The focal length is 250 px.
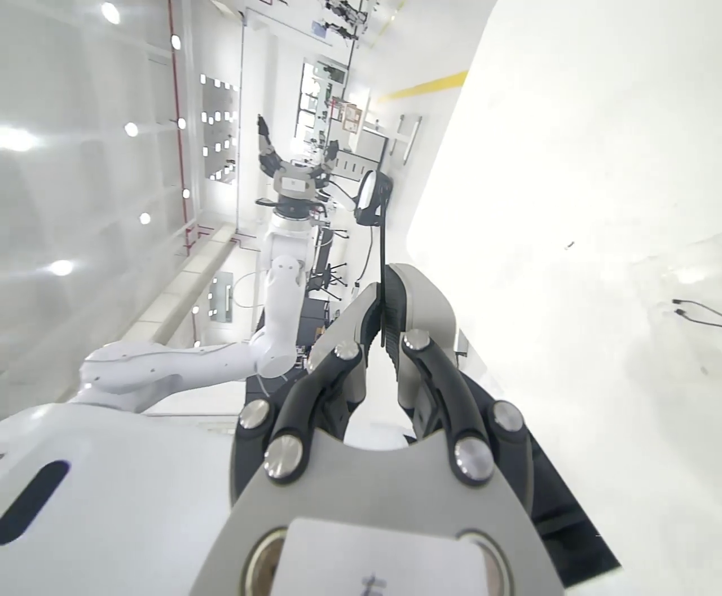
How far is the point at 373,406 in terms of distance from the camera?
8.022 feet

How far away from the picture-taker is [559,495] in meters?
0.564

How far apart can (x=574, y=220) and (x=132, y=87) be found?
24.863 feet

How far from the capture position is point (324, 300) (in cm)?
497.7

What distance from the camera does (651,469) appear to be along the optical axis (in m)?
0.208

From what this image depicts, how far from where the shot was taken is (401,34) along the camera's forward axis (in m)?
3.566

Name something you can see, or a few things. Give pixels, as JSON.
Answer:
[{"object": "thin black zip tie", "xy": [383, 237]}]

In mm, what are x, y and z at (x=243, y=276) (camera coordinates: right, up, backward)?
(-3624, 65, -6538)

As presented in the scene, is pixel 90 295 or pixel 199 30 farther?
pixel 199 30

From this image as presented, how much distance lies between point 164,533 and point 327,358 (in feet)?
1.332

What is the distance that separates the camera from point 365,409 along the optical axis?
2.614 metres

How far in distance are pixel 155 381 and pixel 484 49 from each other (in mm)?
947

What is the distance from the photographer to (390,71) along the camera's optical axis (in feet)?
12.391

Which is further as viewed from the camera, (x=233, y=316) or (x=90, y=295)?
(x=233, y=316)

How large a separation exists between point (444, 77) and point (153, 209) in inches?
259.78

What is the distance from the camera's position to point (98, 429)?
335 millimetres

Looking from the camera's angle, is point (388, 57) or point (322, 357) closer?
point (322, 357)

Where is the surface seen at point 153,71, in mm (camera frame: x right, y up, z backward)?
(-4730, 4271, -5166)
